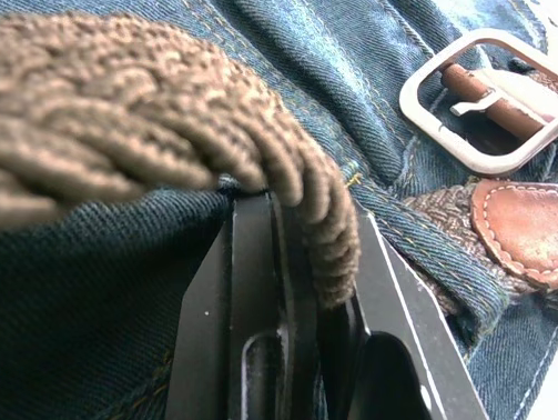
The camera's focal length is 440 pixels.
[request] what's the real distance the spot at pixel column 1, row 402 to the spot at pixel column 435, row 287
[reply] It's about 8.0 centimetres.
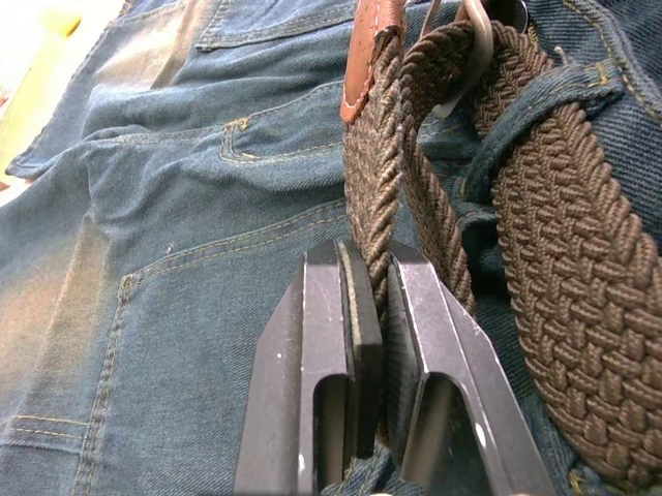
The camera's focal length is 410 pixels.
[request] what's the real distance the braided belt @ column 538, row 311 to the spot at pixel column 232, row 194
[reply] It's about 16.3 centimetres.
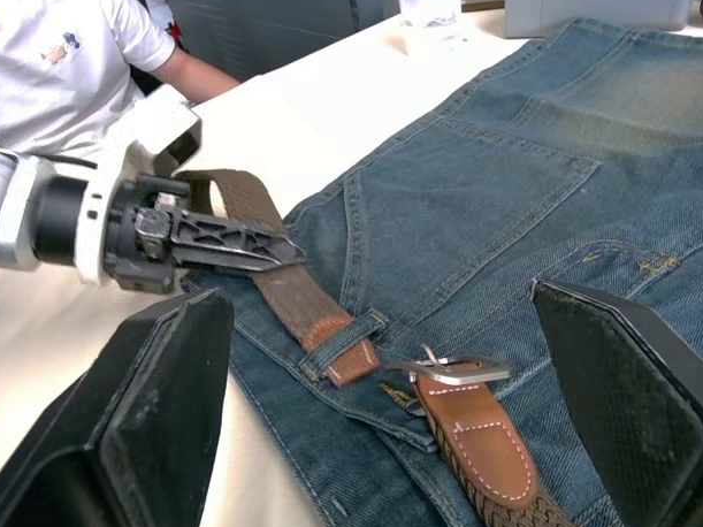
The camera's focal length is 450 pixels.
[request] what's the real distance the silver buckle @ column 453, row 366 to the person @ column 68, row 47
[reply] It's about 86.6 centimetres.
